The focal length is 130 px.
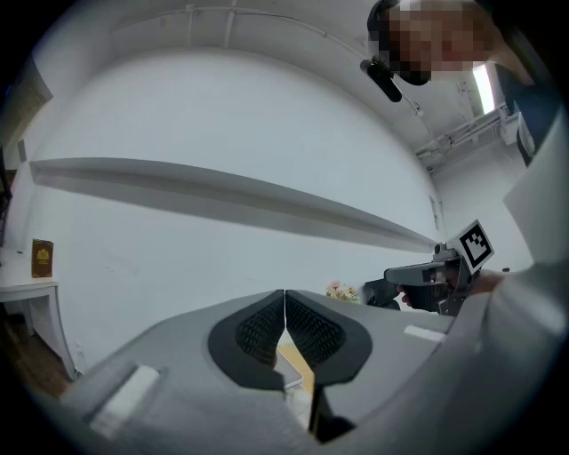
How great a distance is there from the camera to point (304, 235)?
0.75m

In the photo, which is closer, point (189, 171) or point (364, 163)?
point (189, 171)

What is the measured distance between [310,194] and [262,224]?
0.916 feet

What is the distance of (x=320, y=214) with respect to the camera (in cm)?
81.7

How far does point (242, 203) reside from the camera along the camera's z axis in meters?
0.66

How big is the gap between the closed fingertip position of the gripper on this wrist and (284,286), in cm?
59.7

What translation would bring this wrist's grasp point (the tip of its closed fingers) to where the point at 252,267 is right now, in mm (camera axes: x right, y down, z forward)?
(-159, 149, 501)

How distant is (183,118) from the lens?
45.2 cm

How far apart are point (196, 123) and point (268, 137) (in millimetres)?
360

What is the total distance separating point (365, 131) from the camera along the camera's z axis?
989 millimetres

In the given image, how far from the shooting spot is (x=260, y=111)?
2.004 ft

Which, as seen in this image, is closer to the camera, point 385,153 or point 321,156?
point 321,156

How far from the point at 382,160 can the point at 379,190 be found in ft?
1.35

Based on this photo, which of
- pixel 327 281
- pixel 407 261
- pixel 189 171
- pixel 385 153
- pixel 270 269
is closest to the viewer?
pixel 189 171

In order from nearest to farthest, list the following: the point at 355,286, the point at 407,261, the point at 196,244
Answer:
the point at 196,244
the point at 355,286
the point at 407,261

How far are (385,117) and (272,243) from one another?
2.39 m

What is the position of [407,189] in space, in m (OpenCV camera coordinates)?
(1.289, -0.376, 1.093)

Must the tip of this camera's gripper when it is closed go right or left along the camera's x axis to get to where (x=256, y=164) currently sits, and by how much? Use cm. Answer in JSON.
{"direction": "left", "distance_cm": 12.9}

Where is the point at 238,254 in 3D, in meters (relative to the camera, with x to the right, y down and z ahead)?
(-0.215, 0.137, 0.600)

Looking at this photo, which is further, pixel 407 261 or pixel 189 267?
pixel 407 261

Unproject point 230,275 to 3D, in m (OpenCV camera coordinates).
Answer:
(-0.247, 0.231, 0.567)

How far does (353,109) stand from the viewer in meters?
1.04

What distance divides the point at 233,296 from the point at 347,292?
0.53 meters

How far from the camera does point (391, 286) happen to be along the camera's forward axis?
779mm

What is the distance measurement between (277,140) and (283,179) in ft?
0.75

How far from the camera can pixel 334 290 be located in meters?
0.57

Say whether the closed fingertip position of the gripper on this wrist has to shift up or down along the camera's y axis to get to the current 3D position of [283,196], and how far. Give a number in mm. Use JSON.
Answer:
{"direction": "up", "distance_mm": 199}
